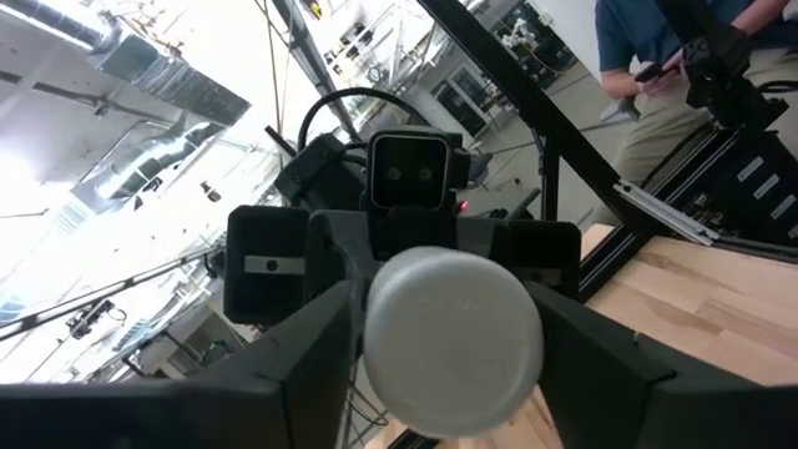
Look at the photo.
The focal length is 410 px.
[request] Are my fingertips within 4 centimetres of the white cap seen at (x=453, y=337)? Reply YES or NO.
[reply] YES
